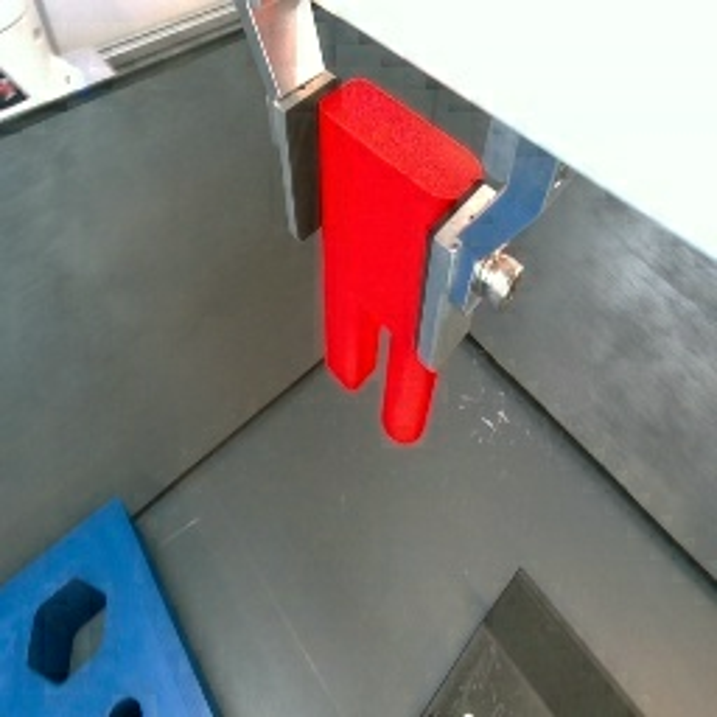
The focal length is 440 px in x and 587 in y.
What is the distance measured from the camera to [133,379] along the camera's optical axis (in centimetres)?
31.7

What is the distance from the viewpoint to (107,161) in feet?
0.99

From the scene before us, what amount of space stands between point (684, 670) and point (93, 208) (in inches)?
18.61

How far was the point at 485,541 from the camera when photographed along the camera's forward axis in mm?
335

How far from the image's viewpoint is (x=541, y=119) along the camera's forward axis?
0.07 metres

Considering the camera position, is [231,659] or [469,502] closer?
[231,659]

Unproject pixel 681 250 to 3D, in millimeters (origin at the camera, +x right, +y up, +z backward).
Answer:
(262, 64, -341)

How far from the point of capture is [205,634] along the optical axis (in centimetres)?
29.5

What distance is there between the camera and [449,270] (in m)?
0.10

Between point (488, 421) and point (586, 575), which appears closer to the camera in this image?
point (586, 575)

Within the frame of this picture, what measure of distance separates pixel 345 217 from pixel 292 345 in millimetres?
250

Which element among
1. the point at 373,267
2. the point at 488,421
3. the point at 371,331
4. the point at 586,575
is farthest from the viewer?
the point at 488,421

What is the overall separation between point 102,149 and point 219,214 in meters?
0.09

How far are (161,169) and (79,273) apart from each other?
7.9 centimetres

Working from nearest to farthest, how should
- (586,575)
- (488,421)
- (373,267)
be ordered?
(373,267) → (586,575) → (488,421)

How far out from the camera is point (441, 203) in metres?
0.11

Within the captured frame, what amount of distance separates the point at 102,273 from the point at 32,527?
0.14 meters

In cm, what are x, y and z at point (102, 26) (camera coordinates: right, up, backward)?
(-38.2, 38.4, -66.8)

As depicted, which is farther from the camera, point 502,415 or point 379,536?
point 502,415

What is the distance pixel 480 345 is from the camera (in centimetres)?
42.3

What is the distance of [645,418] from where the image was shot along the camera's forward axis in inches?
13.63

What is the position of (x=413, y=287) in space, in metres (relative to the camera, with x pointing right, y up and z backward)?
(0.019, 0.016, -0.129)

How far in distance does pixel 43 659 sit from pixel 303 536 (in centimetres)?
16.6
